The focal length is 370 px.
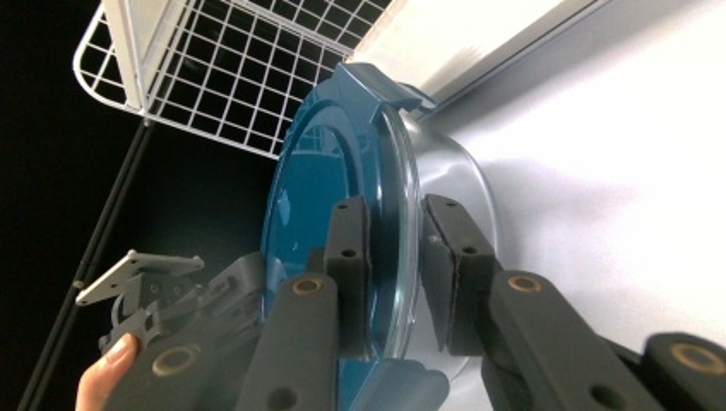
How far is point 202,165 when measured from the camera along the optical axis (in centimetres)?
128.0

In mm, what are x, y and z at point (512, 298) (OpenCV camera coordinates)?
(25, 16, 63)

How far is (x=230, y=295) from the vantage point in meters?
0.220

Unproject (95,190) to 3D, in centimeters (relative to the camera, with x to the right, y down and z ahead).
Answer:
(-81.9, -4.3, 113.2)

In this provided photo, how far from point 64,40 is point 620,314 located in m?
1.618

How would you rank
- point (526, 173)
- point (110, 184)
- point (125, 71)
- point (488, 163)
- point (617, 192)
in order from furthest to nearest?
point (110, 184), point (125, 71), point (488, 163), point (526, 173), point (617, 192)

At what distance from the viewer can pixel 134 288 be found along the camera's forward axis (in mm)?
263

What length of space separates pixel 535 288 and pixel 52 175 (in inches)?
55.56

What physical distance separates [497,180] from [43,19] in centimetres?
159.3

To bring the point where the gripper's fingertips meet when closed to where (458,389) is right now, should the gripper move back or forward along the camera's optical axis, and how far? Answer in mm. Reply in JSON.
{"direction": "forward", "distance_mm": 39}

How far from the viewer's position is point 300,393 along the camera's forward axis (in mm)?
44

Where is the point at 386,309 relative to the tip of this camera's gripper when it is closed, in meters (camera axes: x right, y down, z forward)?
(-0.003, 0.018, -0.025)

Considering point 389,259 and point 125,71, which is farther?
point 125,71

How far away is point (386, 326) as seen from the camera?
0.086 m

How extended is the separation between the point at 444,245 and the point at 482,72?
0.144 metres

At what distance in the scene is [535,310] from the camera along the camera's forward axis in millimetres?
60

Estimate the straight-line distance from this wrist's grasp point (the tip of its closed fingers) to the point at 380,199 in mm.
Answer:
19

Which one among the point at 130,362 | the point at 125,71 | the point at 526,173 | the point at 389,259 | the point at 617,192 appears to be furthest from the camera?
the point at 125,71

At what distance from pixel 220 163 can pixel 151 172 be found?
0.215 m

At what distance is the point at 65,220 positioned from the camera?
108.0 centimetres

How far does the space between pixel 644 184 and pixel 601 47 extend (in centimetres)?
6.0

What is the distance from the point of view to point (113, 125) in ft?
3.968

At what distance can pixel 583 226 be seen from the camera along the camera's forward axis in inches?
4.92

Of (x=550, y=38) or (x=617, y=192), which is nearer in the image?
(x=617, y=192)

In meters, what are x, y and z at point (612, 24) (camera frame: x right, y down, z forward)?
(0.093, -0.067, 0.138)

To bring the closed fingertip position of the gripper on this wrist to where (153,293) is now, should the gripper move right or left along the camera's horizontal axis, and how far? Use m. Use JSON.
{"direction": "left", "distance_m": 0.161}

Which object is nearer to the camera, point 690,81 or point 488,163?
point 690,81
